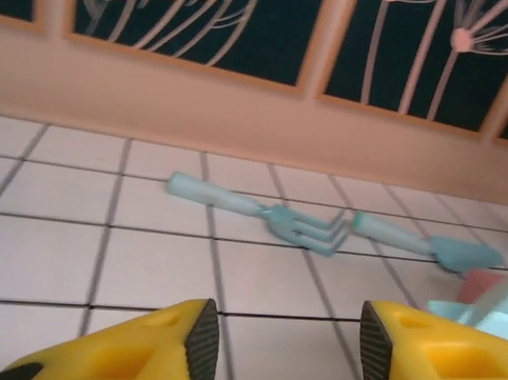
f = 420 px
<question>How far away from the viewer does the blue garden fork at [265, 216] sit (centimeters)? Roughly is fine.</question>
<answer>47 cm.</answer>
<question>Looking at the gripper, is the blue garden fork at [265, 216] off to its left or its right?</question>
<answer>Left.</answer>
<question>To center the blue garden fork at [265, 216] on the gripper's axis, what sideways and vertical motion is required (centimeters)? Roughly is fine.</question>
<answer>2 cm left, then 19 cm down.</answer>
